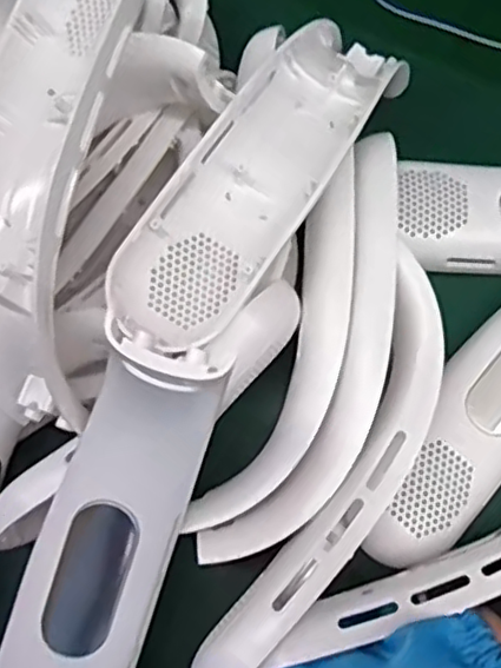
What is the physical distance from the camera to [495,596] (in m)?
0.260

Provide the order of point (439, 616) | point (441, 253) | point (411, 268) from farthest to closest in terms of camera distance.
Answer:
point (441, 253) > point (411, 268) > point (439, 616)

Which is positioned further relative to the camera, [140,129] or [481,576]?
[140,129]

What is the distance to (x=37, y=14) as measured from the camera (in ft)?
0.951

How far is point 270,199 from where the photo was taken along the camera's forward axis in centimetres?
30.4

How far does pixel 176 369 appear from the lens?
0.725ft

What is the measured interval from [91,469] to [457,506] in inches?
5.89

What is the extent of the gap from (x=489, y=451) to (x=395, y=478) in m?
0.056

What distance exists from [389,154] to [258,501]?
0.155 meters

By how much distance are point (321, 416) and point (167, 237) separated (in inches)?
3.74

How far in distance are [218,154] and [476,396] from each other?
150 millimetres

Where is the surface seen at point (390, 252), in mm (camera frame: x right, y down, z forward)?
(58, -33, 297)

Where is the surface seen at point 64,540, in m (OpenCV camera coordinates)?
(-0.068, 0.076, 0.266)

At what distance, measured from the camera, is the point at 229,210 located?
301 mm

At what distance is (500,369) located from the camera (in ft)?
1.020

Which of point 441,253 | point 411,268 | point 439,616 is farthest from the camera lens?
point 441,253

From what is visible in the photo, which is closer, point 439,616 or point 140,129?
point 439,616

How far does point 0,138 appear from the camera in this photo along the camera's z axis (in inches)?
11.03

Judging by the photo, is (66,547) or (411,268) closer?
(66,547)

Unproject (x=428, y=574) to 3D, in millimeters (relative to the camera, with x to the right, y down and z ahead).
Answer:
(69, 93, 272)

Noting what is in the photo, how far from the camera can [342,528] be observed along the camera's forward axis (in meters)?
0.272

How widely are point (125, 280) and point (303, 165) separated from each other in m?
0.092

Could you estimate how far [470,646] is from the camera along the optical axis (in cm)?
24.9
